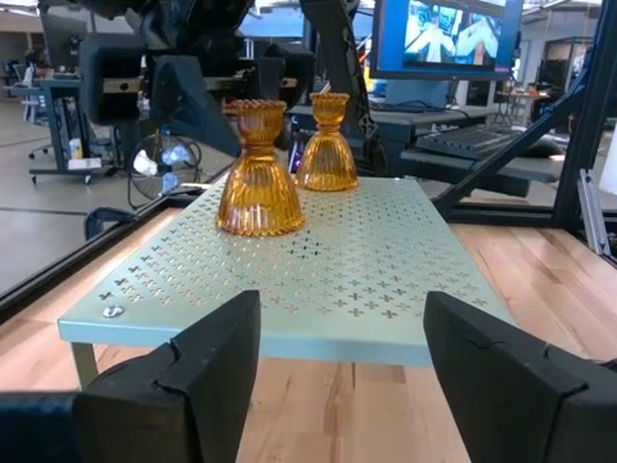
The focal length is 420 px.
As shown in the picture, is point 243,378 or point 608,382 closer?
point 608,382

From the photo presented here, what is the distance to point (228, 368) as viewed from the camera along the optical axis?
0.077 m

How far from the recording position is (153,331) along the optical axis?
0.613ft

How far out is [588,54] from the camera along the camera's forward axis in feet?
2.007

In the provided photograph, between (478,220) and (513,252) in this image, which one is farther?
(478,220)

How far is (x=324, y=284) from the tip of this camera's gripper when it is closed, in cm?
11.9

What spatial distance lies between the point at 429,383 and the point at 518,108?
399.6cm

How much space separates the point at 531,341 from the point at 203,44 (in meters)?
0.295

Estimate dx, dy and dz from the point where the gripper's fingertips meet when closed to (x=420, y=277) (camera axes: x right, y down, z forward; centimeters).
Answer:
(5.4, 0.6, 12.8)

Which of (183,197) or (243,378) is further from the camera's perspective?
(183,197)

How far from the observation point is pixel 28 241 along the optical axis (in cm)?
219.7

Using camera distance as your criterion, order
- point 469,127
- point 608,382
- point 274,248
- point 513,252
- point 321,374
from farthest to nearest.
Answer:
point 469,127, point 513,252, point 321,374, point 274,248, point 608,382

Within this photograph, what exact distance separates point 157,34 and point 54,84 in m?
2.920

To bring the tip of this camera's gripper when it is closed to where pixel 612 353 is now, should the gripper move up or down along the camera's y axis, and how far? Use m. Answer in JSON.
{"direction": "down", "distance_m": 0.091}

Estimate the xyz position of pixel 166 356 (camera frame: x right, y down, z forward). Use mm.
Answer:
(-24, 21, 68)

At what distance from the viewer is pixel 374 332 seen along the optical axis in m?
0.189

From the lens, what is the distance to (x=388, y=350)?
0.604ft

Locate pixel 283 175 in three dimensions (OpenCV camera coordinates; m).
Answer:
(-0.018, -0.040, 0.297)

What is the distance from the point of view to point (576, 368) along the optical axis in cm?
6.5

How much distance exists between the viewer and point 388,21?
0.845 metres

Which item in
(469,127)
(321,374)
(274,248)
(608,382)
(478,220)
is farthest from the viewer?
(469,127)

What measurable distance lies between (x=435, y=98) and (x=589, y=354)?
785mm

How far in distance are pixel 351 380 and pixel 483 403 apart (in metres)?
0.274

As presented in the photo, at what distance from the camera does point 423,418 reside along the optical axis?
0.983 feet

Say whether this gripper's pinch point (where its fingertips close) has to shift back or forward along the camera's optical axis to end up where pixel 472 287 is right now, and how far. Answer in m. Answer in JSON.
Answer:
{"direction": "forward", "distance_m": 0.119}

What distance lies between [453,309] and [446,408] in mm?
257

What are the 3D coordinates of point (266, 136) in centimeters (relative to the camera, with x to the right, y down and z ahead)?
(-2.8, -6.3, 28.0)
